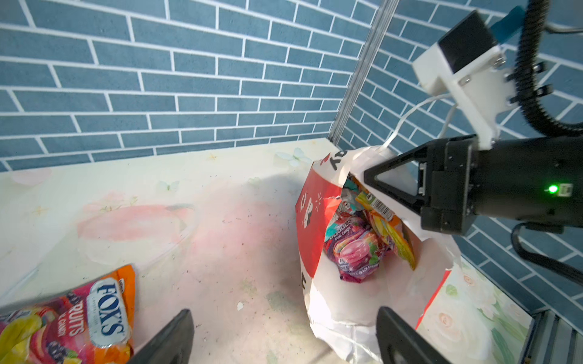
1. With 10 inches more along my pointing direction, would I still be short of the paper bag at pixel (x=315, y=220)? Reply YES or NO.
NO.
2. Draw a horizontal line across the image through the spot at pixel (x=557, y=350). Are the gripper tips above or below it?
Above.
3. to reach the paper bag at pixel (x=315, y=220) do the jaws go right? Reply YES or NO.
YES.
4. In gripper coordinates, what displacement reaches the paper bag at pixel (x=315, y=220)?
1.6 inches to the right, then 1.7 inches down, then 5.8 inches forward.
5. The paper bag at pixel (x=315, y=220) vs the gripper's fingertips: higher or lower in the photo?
Higher.
